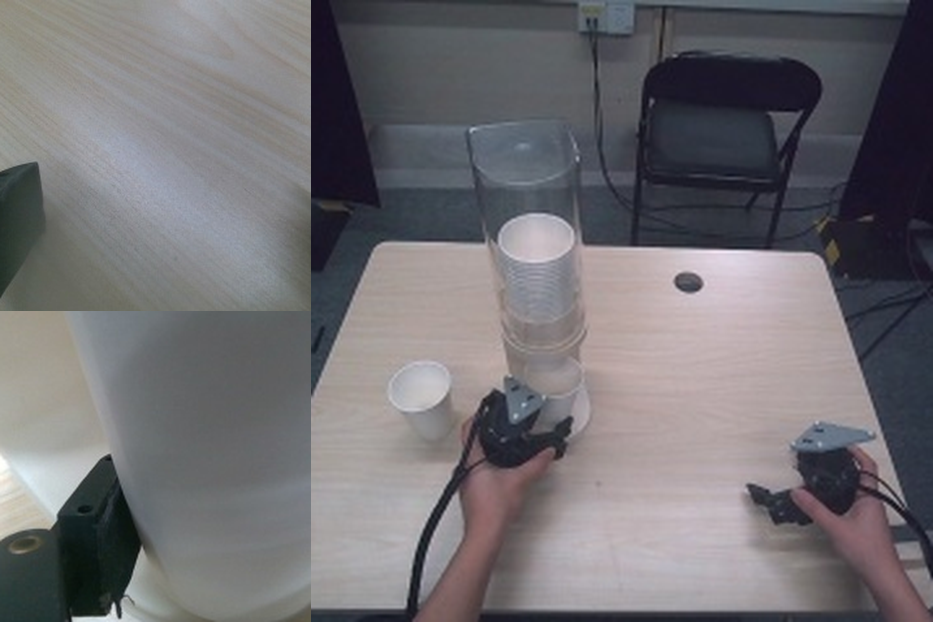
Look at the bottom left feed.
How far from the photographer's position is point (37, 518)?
14.9cm

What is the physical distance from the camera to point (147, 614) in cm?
12.2

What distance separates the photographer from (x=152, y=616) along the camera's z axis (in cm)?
12.1

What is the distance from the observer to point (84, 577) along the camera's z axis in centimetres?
7.3

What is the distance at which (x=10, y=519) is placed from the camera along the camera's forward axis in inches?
6.11

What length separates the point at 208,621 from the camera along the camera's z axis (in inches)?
3.81

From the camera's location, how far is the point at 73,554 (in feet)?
0.236
